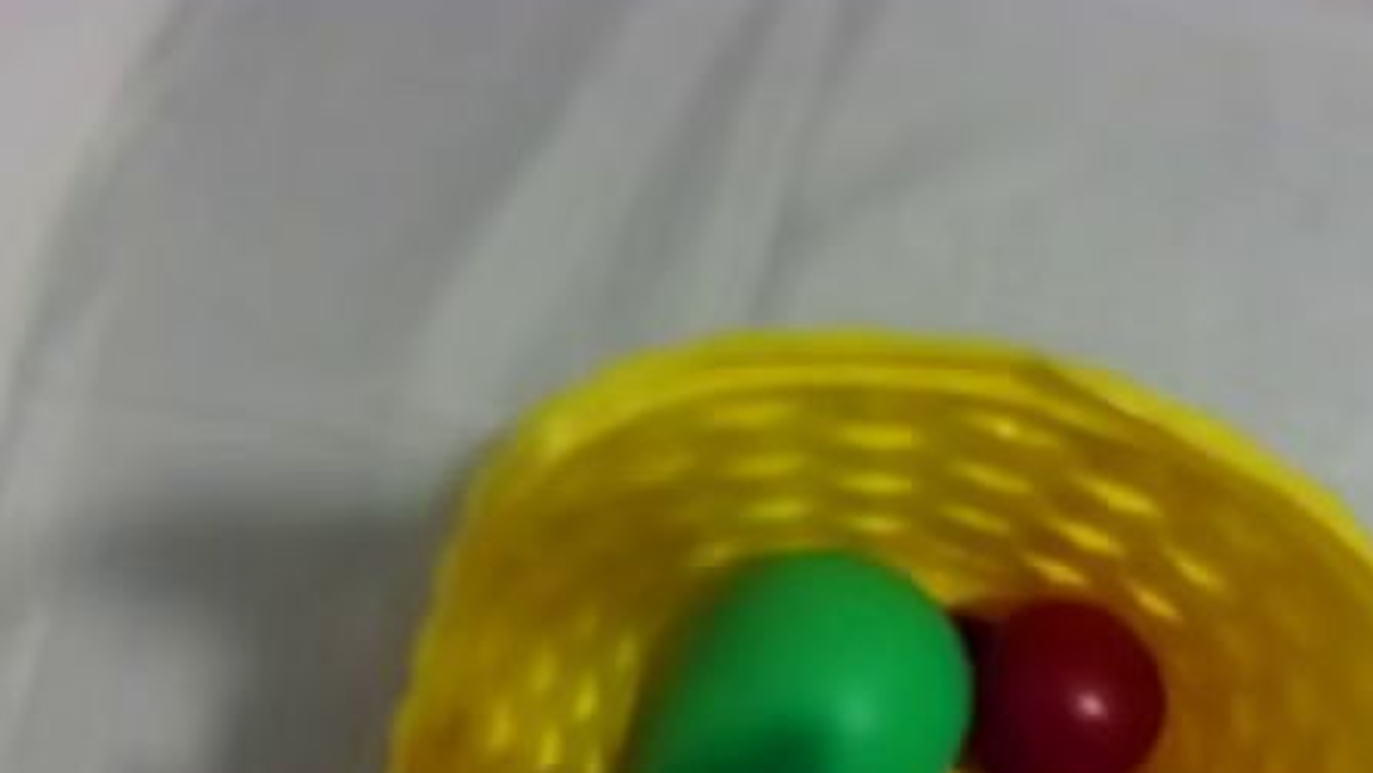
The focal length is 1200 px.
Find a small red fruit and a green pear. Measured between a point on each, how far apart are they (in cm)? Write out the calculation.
Small red fruit: pixel (1066, 700), depth ~ 27.6 cm
Green pear: pixel (792, 716), depth ~ 26.5 cm
Difference in the image plane ~ 6.6 cm
Depth difference = 27.6 - 26.5 = 1.1 cm
Straight-line distance = sqrt(difference in the image plane**2 + depth difference**2) = sqrt(6.6**2 + 1.1**2) = 6.7 cm
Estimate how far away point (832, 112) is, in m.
0.376
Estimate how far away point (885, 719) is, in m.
0.268
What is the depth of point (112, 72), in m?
0.393
